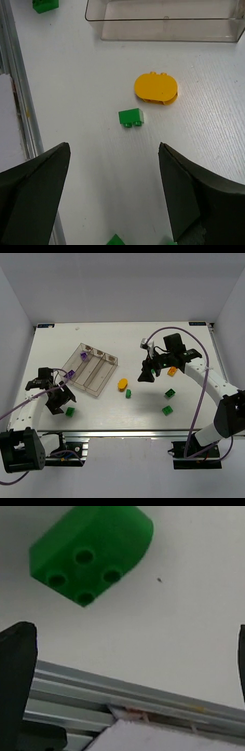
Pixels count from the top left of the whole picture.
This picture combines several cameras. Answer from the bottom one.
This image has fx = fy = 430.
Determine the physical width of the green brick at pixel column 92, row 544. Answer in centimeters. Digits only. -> 5
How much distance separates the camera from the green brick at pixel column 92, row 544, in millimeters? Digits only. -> 169
